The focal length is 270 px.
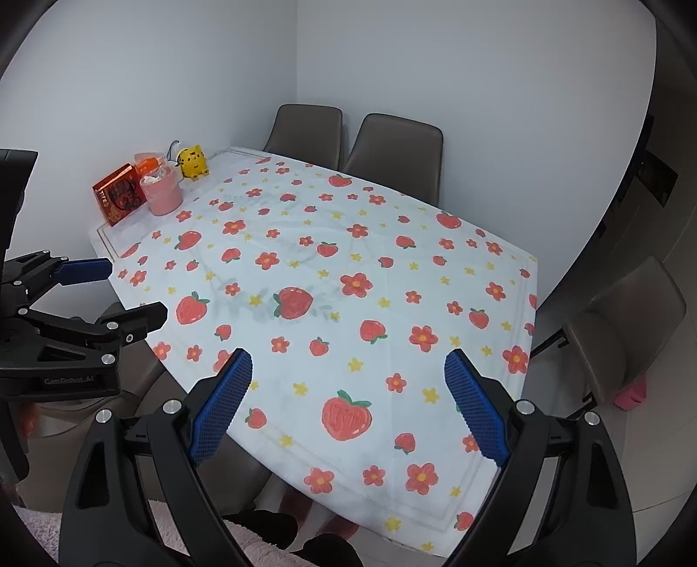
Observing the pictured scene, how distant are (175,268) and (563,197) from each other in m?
1.474

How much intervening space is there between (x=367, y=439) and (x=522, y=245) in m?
1.247

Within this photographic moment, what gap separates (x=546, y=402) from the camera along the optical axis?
103.8 cm

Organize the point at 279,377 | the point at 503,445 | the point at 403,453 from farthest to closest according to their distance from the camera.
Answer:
the point at 279,377
the point at 403,453
the point at 503,445

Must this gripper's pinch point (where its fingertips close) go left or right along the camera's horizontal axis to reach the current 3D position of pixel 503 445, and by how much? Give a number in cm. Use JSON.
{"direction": "right", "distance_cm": 4.9}

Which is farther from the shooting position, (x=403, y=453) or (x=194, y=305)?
(x=194, y=305)

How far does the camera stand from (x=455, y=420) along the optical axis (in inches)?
14.83

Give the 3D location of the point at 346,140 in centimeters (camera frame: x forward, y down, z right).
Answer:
(132.4, -76.2, -0.4)

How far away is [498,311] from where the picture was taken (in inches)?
20.84

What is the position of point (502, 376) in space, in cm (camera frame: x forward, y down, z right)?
(42.7, 18.3, 29.6)

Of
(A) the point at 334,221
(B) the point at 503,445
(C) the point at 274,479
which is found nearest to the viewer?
(B) the point at 503,445

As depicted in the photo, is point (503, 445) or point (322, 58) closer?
point (503, 445)

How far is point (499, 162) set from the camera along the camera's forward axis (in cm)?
97.6

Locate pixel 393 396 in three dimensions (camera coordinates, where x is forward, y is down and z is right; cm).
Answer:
(40.6, 19.0, 7.5)

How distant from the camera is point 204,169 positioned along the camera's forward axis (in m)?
0.878

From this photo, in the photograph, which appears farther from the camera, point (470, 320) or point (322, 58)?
point (322, 58)

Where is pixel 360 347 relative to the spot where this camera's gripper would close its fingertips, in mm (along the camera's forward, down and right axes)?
(336, 83, 22)

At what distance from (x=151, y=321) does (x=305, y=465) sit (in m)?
0.323

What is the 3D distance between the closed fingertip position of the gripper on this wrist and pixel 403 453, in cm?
32.4

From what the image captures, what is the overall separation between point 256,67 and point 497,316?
1.420 m

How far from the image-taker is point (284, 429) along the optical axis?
0.360 metres

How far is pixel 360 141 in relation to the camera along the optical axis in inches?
45.11

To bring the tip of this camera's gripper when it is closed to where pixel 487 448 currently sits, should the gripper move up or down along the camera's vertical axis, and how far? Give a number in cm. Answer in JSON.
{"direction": "down", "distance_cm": 2.3}

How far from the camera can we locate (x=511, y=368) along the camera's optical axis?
437mm

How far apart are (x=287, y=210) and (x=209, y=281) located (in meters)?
0.307

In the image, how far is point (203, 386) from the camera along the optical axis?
0.087 meters

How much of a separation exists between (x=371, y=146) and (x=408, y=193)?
283 mm
